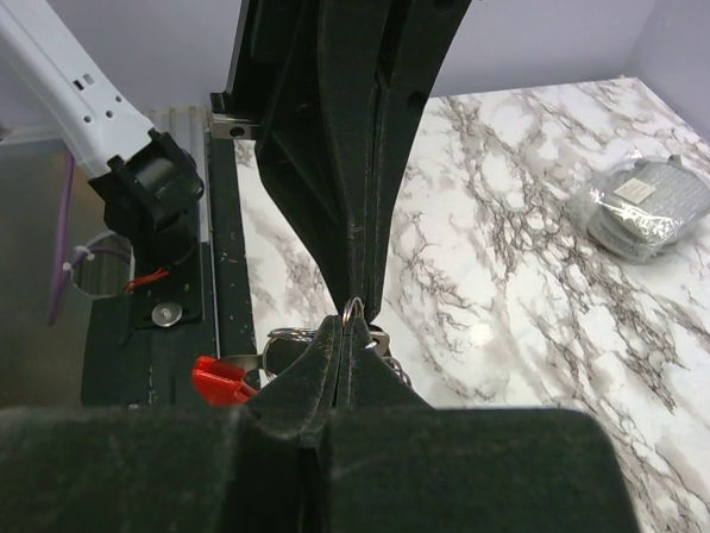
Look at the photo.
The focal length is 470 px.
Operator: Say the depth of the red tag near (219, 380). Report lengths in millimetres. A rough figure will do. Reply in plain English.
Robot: Seen from the camera, the red tag near (219, 380) lies at a depth of 181 mm.
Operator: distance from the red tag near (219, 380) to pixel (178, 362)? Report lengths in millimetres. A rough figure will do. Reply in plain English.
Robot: The distance of the red tag near (219, 380) from pixel (178, 362) is about 304 mm.
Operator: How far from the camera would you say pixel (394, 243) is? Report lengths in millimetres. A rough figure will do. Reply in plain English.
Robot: Judging by eye, pixel (394, 243) is 559 mm from the camera.
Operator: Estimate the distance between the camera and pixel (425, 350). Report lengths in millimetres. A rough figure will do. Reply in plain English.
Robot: The distance between the lens and pixel (425, 350) is 471 mm.
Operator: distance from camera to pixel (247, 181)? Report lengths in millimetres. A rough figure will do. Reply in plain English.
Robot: Looking through the camera, pixel (247, 181) is about 622 mm away.
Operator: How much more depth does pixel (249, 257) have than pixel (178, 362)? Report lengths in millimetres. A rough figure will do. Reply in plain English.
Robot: Relative to the camera, pixel (249, 257) is deeper than pixel (178, 362) by 84 mm.
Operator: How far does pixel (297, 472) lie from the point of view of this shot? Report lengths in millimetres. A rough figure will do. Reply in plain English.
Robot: From the lens, pixel (297, 472) is about 50 mm away.
